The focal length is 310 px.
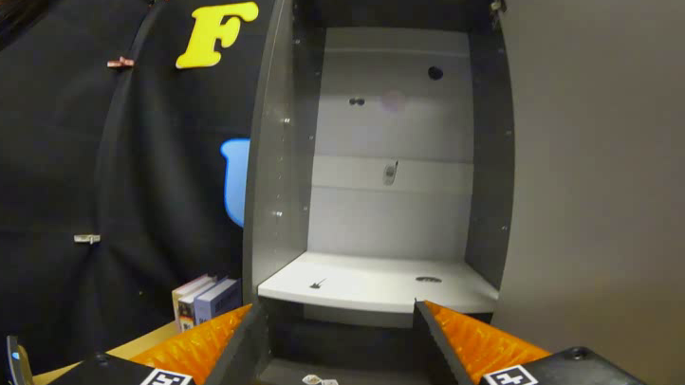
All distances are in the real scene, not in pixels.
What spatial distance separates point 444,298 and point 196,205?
28.24 inches

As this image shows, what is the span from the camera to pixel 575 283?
209mm

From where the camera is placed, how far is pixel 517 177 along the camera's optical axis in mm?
359

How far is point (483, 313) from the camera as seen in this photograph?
359 millimetres

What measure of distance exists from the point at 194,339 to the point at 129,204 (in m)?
0.944

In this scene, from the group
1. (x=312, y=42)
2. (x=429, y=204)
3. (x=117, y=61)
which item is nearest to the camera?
(x=312, y=42)

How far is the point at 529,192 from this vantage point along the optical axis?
32.3 cm

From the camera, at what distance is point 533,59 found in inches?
11.47

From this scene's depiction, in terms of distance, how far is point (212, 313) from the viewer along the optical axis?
1.529ft

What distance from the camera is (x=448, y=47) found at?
0.594 meters

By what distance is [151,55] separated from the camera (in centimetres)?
82.4

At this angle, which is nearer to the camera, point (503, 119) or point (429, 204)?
point (503, 119)

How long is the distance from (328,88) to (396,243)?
395 mm

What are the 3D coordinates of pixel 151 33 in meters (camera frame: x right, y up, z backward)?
(-0.721, 0.660, -0.827)

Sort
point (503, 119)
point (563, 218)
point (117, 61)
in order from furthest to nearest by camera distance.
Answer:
point (117, 61) → point (503, 119) → point (563, 218)

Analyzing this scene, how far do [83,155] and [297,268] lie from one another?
0.830 metres

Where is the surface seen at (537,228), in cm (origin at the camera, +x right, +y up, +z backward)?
(22.4, -5.0, -29.8)

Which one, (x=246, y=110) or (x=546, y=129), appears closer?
(x=546, y=129)

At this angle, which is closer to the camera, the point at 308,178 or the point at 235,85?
the point at 308,178

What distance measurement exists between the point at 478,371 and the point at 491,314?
34.9 cm

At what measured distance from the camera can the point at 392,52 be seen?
604mm

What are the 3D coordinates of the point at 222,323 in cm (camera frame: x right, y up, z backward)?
(-5.7, -7.3, -12.7)

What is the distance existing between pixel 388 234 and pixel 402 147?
204mm
